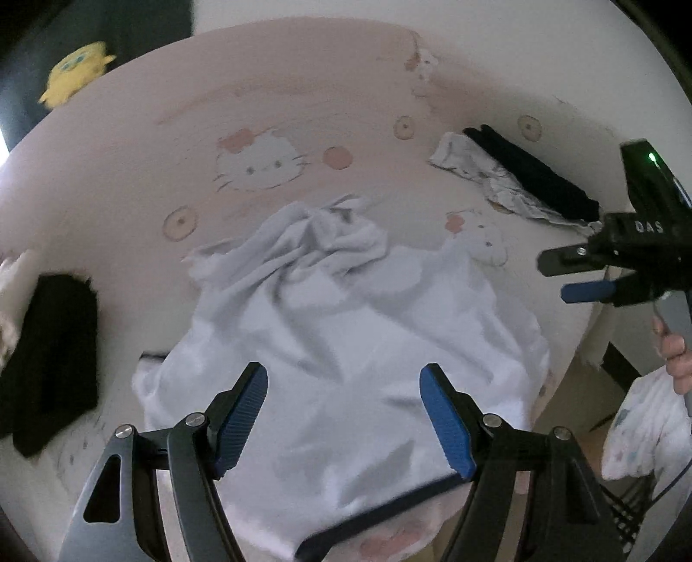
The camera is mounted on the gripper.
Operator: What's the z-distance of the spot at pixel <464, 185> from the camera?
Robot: 17.9 inches
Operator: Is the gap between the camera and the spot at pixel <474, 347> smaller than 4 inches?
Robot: no
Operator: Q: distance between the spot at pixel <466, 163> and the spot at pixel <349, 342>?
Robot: 18.9 inches
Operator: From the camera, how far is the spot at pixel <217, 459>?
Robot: 2.4 inches
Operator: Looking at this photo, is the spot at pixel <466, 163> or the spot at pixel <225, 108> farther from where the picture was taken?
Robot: the spot at pixel <466, 163>
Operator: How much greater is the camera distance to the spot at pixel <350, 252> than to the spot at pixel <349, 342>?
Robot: 3.1 inches
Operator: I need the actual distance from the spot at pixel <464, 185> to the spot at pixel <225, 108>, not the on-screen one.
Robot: 19.1 inches
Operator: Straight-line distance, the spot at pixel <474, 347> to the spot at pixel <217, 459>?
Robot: 7.8 inches
